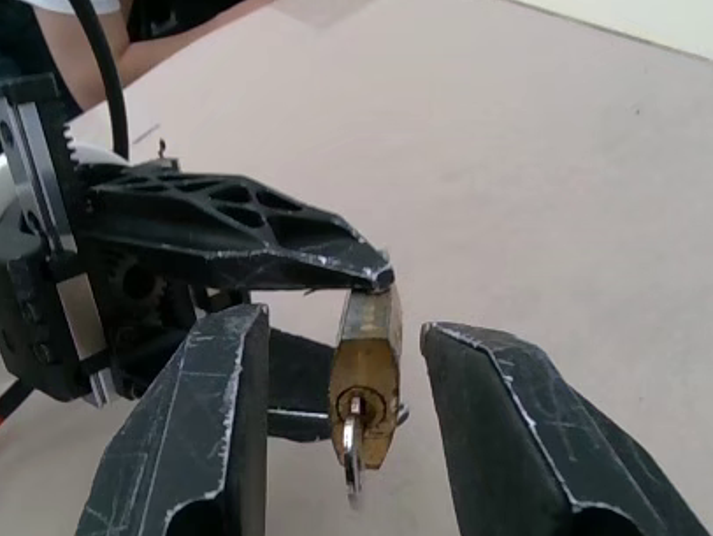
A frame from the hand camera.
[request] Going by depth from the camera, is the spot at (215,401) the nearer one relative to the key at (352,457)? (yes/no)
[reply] yes
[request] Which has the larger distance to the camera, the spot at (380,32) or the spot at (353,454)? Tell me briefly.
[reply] The spot at (380,32), I'd say.
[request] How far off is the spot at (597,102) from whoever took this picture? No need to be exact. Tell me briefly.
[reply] Roughly 0.32 meters.
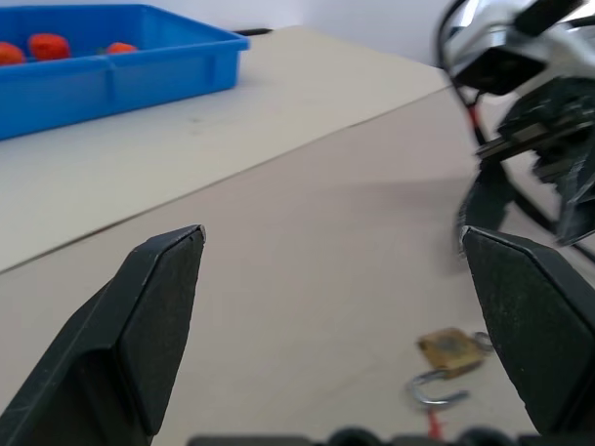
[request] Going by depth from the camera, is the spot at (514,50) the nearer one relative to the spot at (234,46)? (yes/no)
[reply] yes
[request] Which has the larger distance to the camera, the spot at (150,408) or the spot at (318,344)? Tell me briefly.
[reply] The spot at (318,344), I'd say.
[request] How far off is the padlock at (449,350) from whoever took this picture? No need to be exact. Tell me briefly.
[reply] Roughly 0.19 meters.
